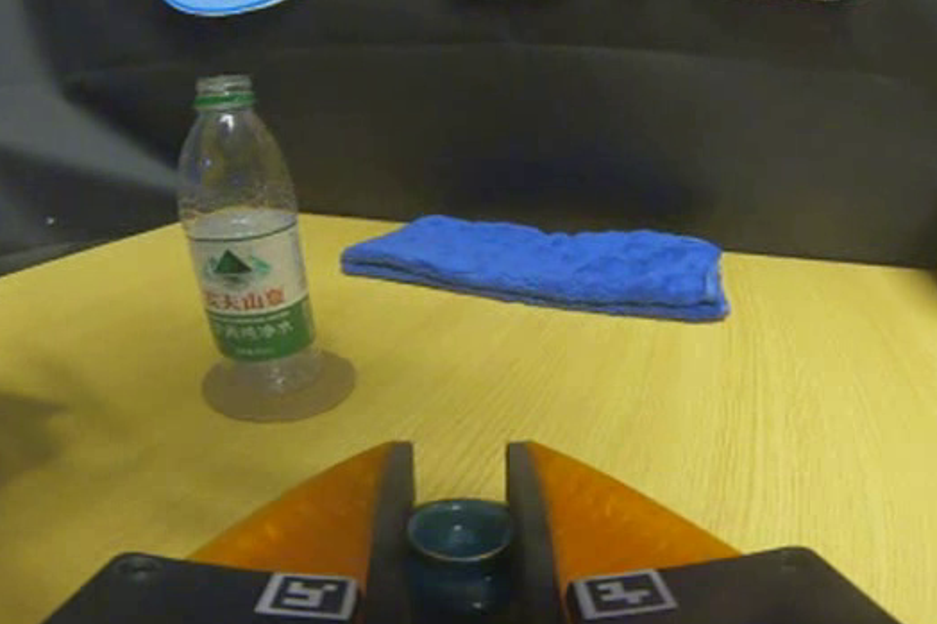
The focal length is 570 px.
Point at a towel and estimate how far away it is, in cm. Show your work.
Pixel: (639, 270)
Opposite edges: (352, 246), (719, 280)
Span in the image = √((719 − 352)² + (280 − 246)²) = 369 px
Physical span ≈ 34.6 cm
Depth = focal length × physical span / span in the image = 570 × 34.6 / 369 = 53.4 cm
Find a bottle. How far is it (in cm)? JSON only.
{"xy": [242, 226], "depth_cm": 28.6}
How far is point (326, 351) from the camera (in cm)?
39.6
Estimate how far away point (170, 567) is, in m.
0.07
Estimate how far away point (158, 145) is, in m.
0.76
